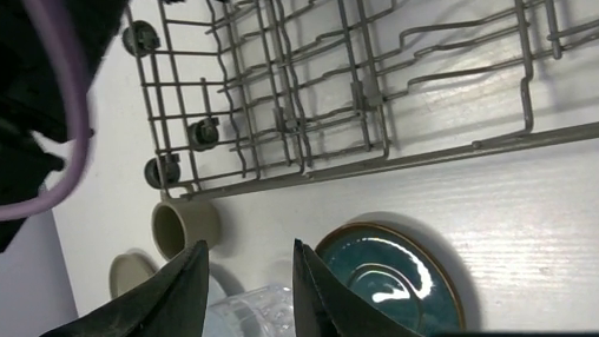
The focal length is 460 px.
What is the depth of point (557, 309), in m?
0.280
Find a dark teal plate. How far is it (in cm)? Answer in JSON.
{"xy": [369, 257], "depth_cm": 36.6}
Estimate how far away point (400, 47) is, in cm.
32.0
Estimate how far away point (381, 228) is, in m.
0.349
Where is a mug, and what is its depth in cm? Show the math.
Location: (180, 224)
Opposite edges: (152, 230), (219, 230)
Apparent size = 219 - 152 = 67 px
Physical size ≈ 7.5 cm
Distance from the camera = focal length × physical size / apparent size = 460 × 7.5 / 67 = 51.5 cm
